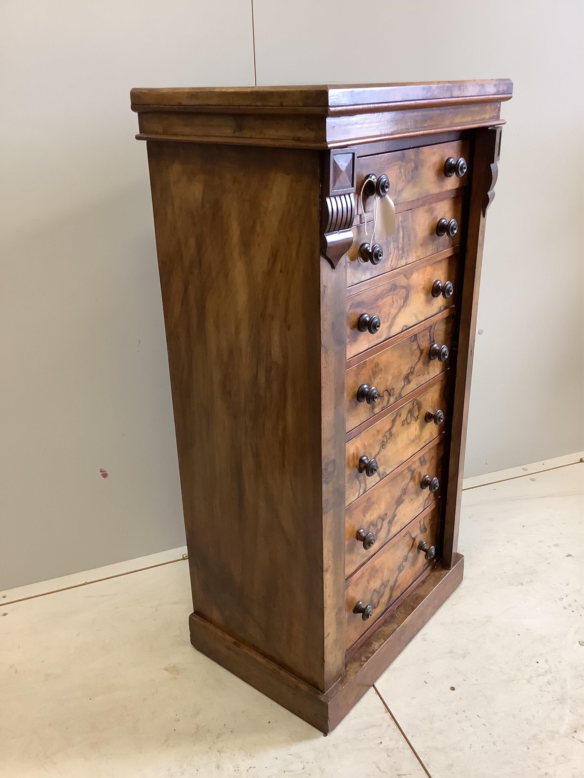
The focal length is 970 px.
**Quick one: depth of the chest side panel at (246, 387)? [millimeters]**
Roughly 1658 mm.

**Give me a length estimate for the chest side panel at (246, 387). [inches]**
Roughly 34.8 in.

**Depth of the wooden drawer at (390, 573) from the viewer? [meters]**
Roughly 1.941 m.

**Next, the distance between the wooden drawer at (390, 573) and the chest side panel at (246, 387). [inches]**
Roughly 21.4 in.

